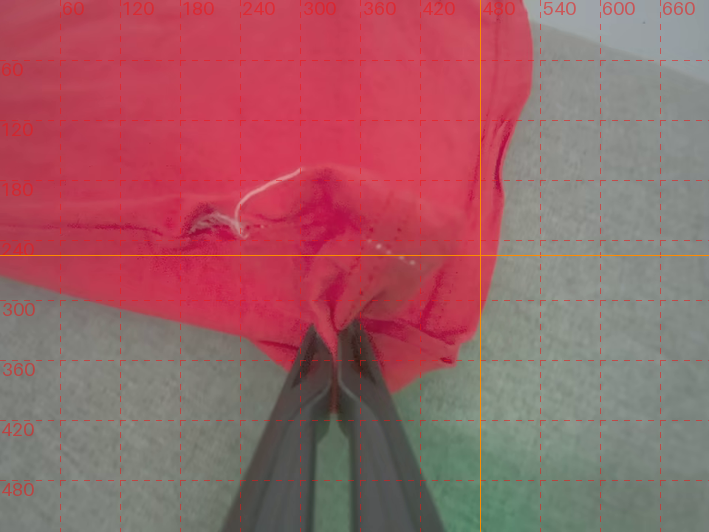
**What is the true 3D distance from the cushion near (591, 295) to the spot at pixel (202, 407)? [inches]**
5.6

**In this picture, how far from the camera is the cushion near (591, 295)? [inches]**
5.5

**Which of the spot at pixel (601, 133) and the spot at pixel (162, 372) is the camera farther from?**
spot at pixel (601, 133)

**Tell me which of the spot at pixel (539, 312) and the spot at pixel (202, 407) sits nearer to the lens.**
spot at pixel (202, 407)

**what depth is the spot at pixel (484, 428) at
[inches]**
4.6

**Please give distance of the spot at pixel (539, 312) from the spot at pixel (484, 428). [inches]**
1.8

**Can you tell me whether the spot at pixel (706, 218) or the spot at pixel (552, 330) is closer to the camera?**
spot at pixel (552, 330)

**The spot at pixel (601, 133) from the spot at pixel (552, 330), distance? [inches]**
4.3

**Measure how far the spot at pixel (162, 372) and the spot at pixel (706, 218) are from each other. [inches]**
8.9

